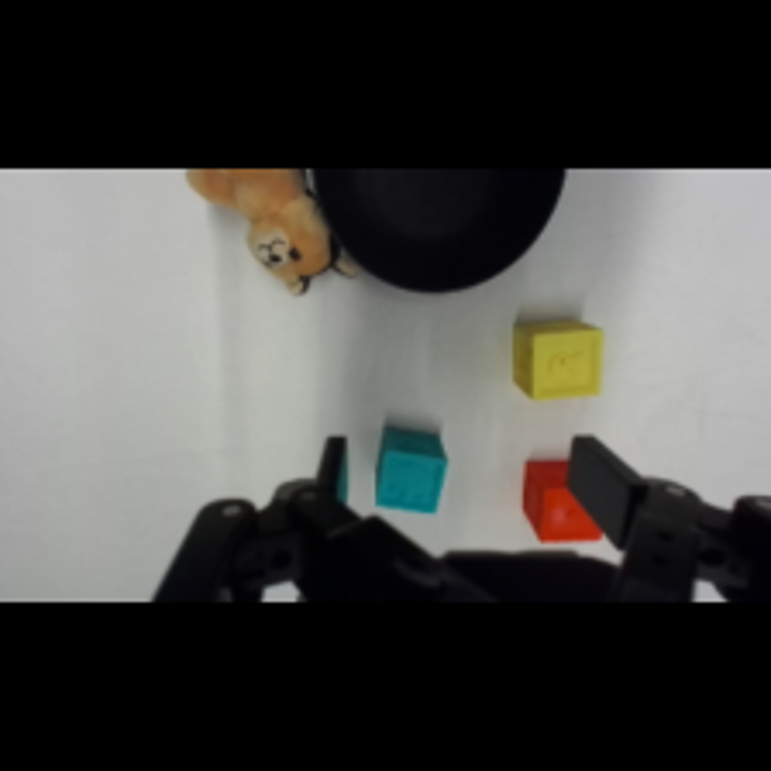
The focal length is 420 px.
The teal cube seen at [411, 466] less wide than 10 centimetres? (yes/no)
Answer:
Yes.
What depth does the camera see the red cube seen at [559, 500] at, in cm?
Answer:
37.3 centimetres.
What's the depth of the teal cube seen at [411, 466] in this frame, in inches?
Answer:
14.5 inches.
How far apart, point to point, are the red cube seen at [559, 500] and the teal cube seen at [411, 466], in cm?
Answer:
13.6 centimetres.
